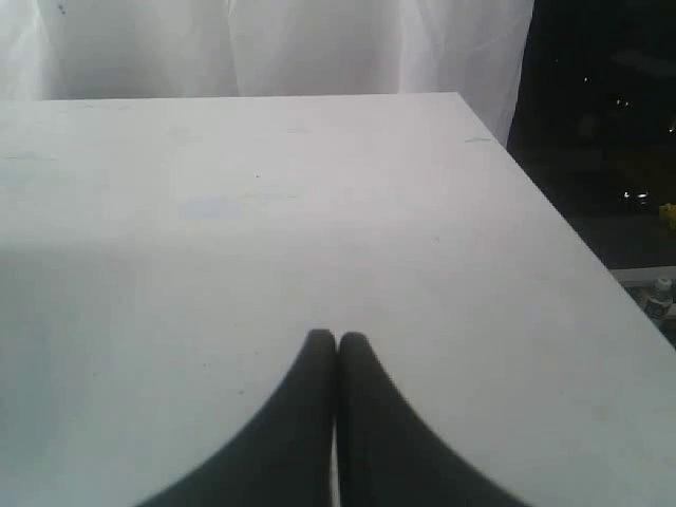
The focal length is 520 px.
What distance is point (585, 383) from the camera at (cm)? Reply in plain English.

Relative to the camera, point (585, 383) sits at a depth of 31.6 cm.

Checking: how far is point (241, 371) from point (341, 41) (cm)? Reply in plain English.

Measured in 3D, the distance from point (241, 371) to point (341, 41) is 56.9 cm.

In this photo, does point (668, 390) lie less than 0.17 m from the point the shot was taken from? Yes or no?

no

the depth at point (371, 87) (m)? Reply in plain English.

Point (371, 87) has a depth from the camera of 0.804 m.

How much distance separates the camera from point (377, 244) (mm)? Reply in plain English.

The range from the camera to point (377, 244) is 438 mm.

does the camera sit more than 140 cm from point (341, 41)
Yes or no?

no

